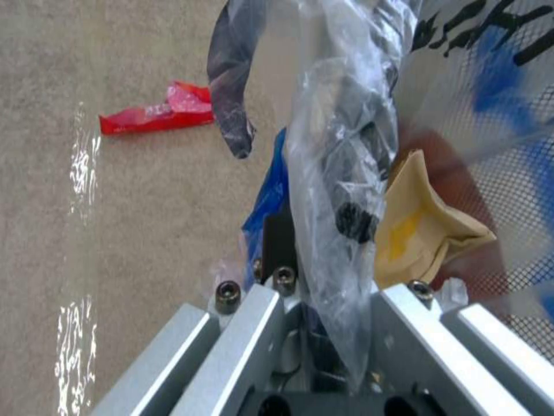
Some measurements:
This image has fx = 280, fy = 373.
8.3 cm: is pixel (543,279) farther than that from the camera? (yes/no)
Yes
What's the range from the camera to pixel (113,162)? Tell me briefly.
I'd say 45.4 cm.
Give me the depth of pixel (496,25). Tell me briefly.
It's 14.5 cm away.
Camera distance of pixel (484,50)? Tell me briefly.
Pixel (484,50) sits about 15.5 cm away.
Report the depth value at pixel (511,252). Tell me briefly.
I'd estimate 18.9 cm.
